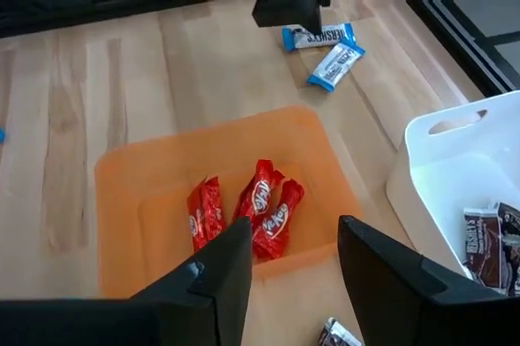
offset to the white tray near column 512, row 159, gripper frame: 22 centimetres to the right, 4 centimetres down, 20 centimetres forward
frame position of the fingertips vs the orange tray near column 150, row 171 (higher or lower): lower
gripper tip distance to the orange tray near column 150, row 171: 21 centimetres
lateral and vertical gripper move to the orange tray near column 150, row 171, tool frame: 12 centimetres to the left, 4 centimetres down
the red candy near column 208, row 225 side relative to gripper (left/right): left
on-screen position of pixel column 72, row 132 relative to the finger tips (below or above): above
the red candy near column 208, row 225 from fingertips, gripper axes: 6 centimetres to the left, 8 centimetres down, 15 centimetres forward
